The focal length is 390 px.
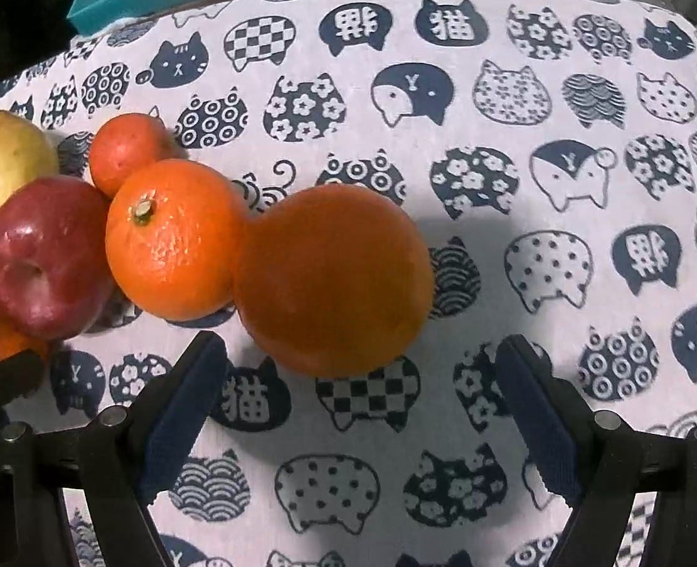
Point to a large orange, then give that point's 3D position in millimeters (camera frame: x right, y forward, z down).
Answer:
(331, 280), at (-5, 108, -1)

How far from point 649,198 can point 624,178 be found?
1.6cm

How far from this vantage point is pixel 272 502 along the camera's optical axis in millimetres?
140

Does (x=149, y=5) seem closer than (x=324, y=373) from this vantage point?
No

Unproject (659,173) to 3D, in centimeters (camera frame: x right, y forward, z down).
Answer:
(15.6, 14.2, -5.0)

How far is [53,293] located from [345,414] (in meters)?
0.128

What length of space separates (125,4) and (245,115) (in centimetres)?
26.8

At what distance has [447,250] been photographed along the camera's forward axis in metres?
0.159

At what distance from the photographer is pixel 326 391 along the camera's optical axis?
15.1 cm

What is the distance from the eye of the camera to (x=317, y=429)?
148 millimetres

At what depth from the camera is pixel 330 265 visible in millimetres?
108

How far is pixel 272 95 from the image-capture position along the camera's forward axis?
17.5cm

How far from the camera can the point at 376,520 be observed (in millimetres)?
134

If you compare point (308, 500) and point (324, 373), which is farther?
point (308, 500)

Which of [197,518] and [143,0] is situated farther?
[143,0]

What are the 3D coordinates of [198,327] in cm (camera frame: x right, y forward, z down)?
(-6.6, 16.3, 2.1)

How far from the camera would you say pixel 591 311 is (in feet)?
0.468

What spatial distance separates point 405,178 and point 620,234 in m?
0.105

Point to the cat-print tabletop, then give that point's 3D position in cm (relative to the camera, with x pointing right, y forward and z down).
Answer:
(564,95), at (11.2, 15.9, -9.4)
